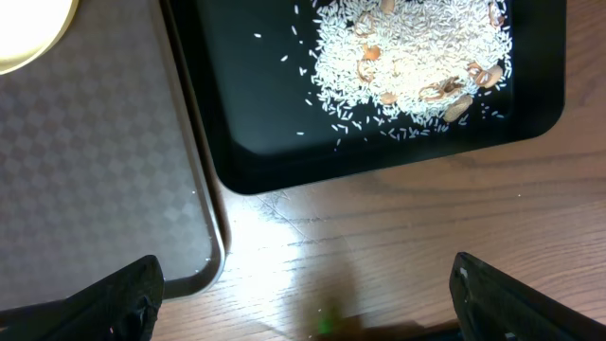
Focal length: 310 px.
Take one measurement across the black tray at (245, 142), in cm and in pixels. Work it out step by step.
Real size: about 28.5 cm
Edge pixels: (196, 97), (563, 97)
Apparent size = 563 - 196 = 367 px
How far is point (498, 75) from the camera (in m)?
0.259
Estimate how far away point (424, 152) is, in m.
0.262
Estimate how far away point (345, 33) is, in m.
0.248
